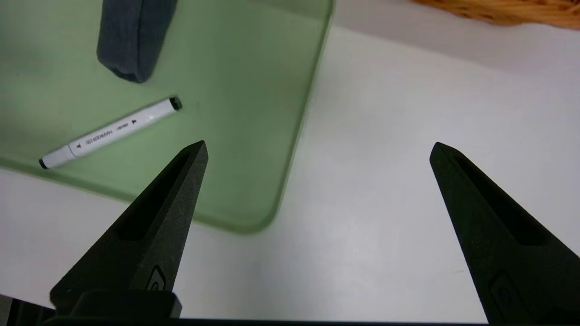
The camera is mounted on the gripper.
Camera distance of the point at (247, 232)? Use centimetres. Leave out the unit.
30.5

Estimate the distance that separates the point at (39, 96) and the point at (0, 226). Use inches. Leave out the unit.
5.8

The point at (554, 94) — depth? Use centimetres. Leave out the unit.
29.1

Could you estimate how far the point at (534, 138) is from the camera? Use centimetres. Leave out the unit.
29.4

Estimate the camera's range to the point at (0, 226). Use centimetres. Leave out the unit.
31.2

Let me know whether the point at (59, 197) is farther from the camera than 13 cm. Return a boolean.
true

